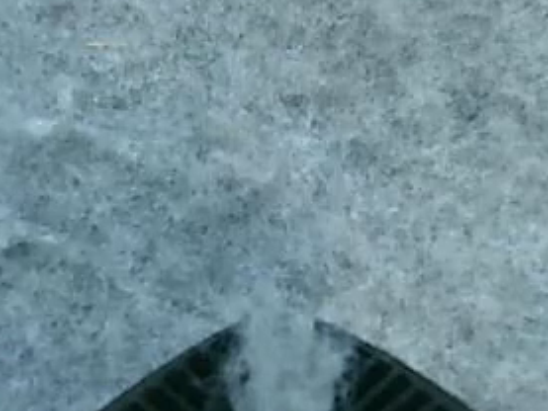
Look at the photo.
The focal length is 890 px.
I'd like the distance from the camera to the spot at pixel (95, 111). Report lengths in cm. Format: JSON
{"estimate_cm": 14}
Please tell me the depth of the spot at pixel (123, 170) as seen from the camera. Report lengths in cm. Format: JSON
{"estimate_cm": 13}
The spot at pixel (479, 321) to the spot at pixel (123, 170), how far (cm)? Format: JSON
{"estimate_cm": 6}
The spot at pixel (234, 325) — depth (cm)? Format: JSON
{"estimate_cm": 13}
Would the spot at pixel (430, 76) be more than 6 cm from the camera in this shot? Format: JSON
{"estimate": true}
